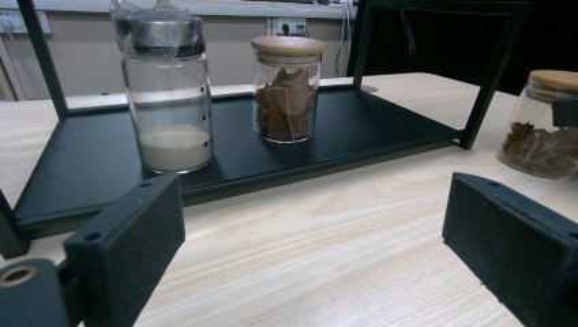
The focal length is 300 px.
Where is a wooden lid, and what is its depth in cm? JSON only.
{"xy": [280, 45], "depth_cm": 24.7}
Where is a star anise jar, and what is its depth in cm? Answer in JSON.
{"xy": [539, 146], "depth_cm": 26.5}
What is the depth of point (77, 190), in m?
0.202
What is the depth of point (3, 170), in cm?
23.8
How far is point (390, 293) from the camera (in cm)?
15.5
